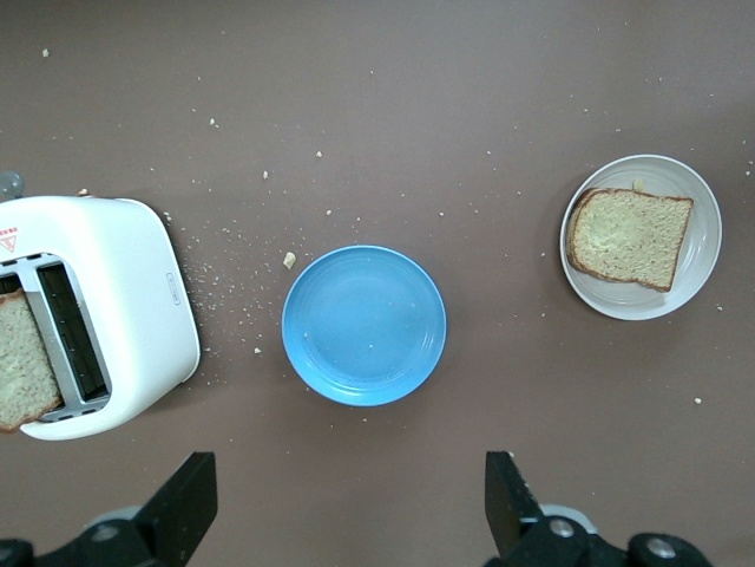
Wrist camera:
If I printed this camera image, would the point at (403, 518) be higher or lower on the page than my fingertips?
Lower
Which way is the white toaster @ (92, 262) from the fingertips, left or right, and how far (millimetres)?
left 244
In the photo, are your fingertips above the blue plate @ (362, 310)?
Nope
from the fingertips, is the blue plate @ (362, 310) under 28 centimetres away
Nope
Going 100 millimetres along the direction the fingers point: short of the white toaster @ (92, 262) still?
Yep
